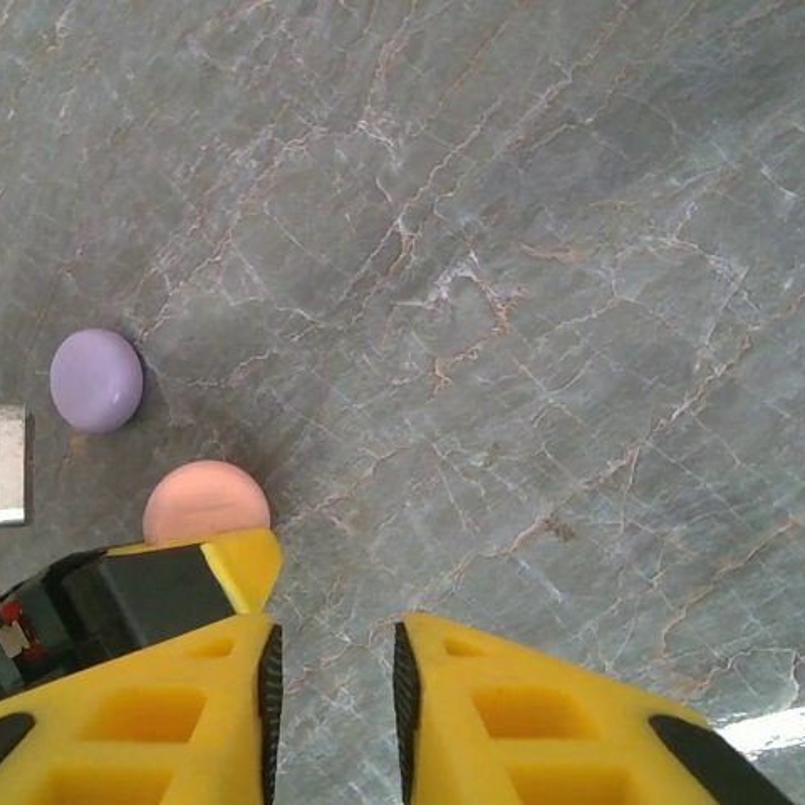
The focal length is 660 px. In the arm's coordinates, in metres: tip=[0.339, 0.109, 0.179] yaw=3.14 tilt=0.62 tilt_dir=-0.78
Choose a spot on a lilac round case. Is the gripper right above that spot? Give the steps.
Lilac round case: pixel (98, 379)
Going straight down, the gripper lands at: (541, 480)
Offset right in the image ≈ -0.192 m
Offset up in the image ≈ 0.037 m
Image right, in the arm's axes = (cos(yaw), sin(yaw)) = (cos(3.14), sin(3.14)) = (-1.000, 0.002)
Image up, in the arm's axes = (-sin(yaw), cos(yaw)) = (-0.002, -1.000)
Move = offset right × image right + offset up × image up = -0.192 × (-1.000, 0.002) + 0.037 × (-0.002, -1.000) = (0.192, -0.037) m
Target = tip + move = (0.339, 0.109) + (0.192, -0.037) = (0.531, 0.072) m
Length of the move = √(0.192² + (-0.037)²) = 0.196 m
Lined up (within 0.02 m)? 0.196 ≥ 0.02, so no
